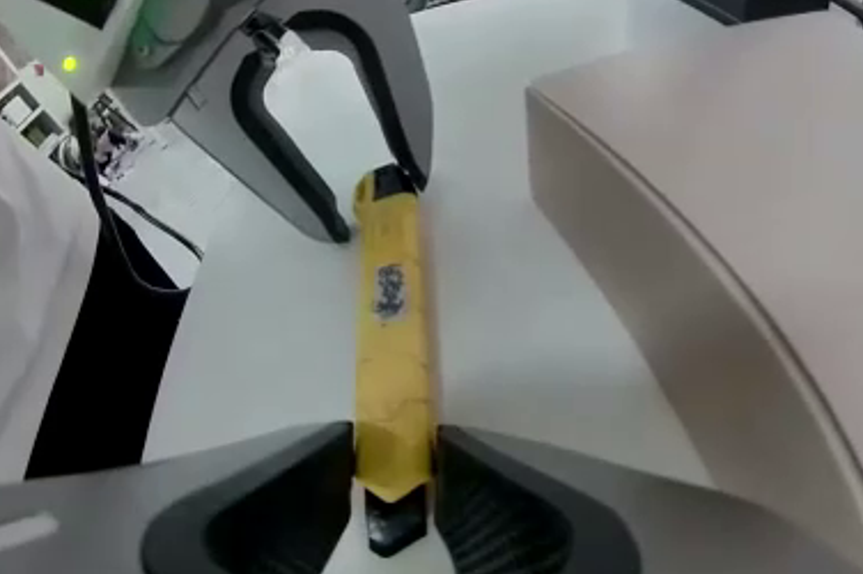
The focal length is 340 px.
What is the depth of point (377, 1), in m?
0.123
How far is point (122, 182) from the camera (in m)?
2.369
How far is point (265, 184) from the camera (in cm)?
14.6
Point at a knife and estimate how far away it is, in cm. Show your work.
Pixel: (393, 347)
Edges: (356, 361), (432, 361)
Size in the image = 432 − 356 = 76 px
Real size ≈ 2.7 cm
Distance = focal length × real size / size in the image = 340 × 2.7 / 76 = 12.1 cm
